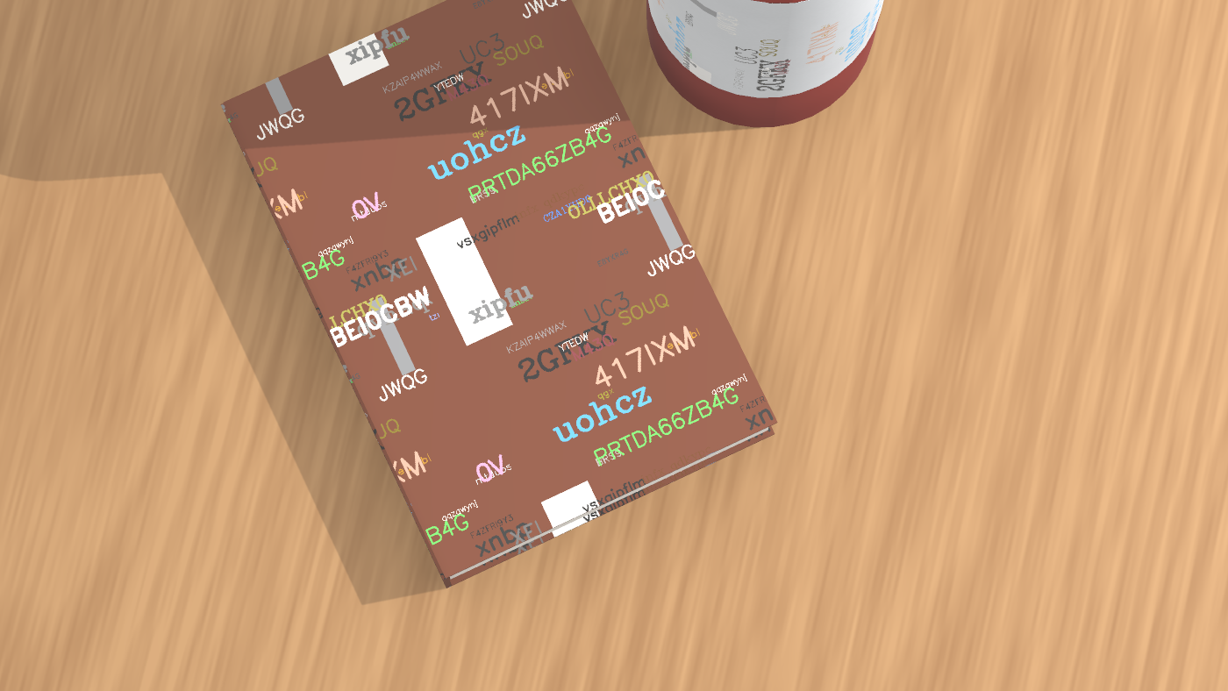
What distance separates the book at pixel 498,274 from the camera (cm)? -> 117.6 centimeters
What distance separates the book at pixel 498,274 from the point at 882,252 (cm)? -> 12.8 centimeters
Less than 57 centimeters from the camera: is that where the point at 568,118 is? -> no
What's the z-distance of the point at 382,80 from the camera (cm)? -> 118.8 centimeters
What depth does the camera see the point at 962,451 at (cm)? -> 119.0 centimeters
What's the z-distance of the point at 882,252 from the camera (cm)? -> 120.2 centimeters
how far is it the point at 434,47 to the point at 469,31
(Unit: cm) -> 1.3 centimeters
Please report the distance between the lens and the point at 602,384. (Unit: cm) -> 117.0 centimeters
